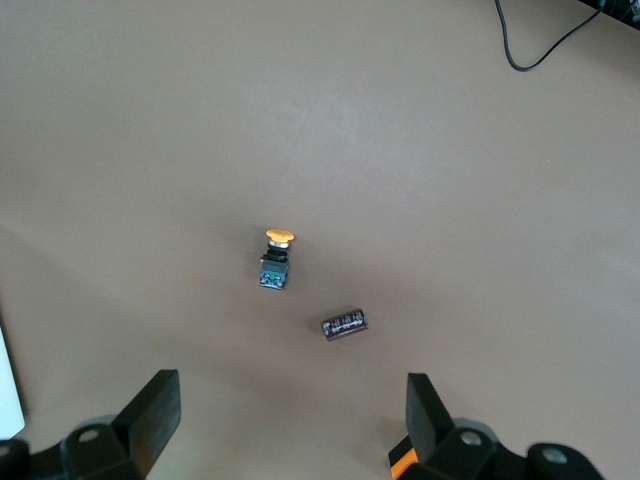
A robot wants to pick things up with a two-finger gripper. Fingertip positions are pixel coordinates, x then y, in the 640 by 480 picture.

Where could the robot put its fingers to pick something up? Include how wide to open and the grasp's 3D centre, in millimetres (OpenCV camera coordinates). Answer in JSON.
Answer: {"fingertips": [[338, 308], [351, 337]], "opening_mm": 48, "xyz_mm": [33, 120, 569]}

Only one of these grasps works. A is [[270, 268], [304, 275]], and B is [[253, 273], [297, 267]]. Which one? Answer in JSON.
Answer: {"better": "B", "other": "finger_hits_object"}

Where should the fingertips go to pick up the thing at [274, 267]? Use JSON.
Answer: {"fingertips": [[256, 253], [296, 261]]}

